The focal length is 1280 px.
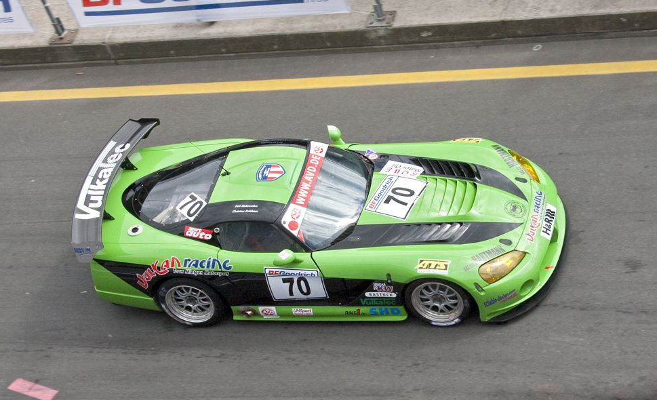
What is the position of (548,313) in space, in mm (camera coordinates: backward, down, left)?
(-10214, 906, -1752)

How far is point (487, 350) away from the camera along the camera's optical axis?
32.3ft

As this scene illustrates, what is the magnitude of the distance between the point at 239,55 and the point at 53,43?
9.27 feet

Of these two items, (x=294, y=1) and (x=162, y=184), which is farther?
(x=294, y=1)

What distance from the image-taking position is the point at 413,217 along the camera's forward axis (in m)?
10.4

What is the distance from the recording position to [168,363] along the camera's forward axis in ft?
34.5

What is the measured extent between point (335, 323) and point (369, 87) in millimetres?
6056

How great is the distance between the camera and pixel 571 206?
12.2 metres

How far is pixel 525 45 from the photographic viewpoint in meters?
16.7

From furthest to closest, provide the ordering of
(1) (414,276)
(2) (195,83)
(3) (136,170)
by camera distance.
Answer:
1. (2) (195,83)
2. (3) (136,170)
3. (1) (414,276)

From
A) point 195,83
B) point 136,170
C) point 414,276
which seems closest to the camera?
point 414,276

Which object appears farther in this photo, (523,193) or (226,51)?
(226,51)

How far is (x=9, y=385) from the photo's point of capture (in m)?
10.5

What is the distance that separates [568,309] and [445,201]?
1.34 meters

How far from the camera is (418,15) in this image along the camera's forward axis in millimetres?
17486

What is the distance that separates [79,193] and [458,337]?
340 centimetres

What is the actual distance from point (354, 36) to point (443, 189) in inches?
271

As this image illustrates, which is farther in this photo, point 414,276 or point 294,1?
point 294,1

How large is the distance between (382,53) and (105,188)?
7.41 m

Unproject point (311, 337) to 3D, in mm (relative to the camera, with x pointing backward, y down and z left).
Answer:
(-10539, 1130, 140)

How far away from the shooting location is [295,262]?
390 inches

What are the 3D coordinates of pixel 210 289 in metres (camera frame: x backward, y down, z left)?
(-10.42, 0.73, 0.96)

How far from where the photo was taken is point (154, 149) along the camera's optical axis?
1265cm
